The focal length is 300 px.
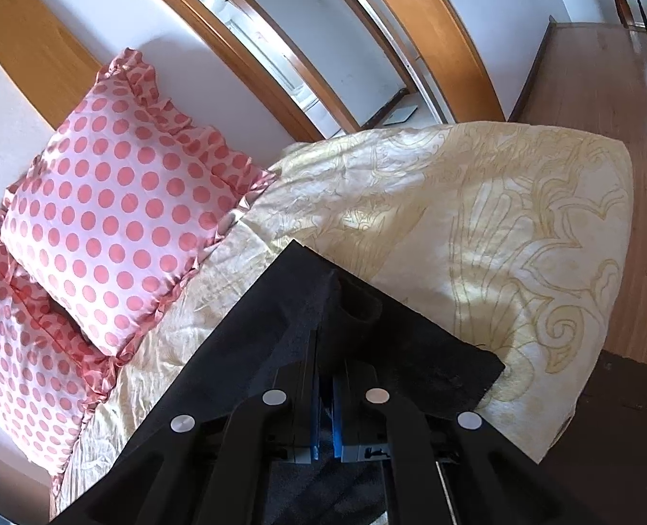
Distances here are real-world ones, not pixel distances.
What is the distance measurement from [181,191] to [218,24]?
43.9 cm

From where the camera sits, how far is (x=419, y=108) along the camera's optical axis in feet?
6.688

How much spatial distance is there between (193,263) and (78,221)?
0.668ft

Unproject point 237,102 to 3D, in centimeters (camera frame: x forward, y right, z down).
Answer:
(55.5, -18.7, -34.7)

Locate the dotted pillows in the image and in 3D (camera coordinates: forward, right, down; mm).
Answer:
(119,220), at (355, -298, -62)

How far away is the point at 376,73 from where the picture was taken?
7.217 ft

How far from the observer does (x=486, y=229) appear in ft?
0.500

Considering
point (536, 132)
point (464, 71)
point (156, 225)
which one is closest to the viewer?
point (536, 132)

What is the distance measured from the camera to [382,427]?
7.0cm

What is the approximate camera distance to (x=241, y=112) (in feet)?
1.851

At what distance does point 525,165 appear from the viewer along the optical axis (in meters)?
0.157

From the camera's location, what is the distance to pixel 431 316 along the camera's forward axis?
0.472ft

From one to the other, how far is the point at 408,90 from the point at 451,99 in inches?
54.51

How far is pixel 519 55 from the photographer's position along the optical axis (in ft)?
3.911

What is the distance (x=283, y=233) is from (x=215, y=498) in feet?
0.891

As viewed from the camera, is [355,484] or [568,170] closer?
[355,484]

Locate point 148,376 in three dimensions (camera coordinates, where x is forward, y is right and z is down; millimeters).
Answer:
(308, -222, 144)

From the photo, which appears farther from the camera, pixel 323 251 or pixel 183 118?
pixel 183 118
